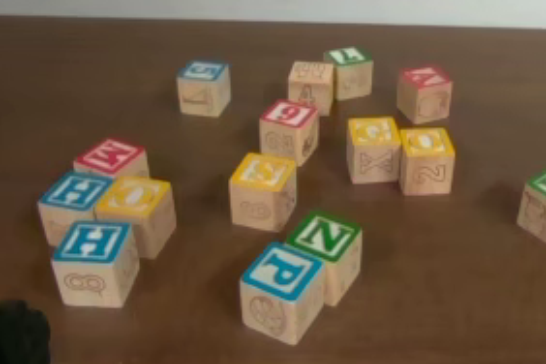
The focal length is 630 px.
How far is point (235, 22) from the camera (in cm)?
62.0
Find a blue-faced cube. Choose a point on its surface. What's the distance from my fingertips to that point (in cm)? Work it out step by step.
Where the fingertips would meet: at (351, 330), depth ≈ 9.5 cm
Blue-faced cube: at (95, 262), depth ≈ 29.1 cm
Ahead = object depth − fingertip depth = 29.1 − 9.5 = 19.6 cm
Right of the fingertips ≈ -12.1 cm
Down from the fingertips ≈ 3.8 cm
Straight-line distance = √(ahead² + right² + down²) = √(19.6² + (-12.1)² + 3.8²) = 23.3 cm
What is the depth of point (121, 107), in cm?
47.2
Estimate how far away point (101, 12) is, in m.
0.615
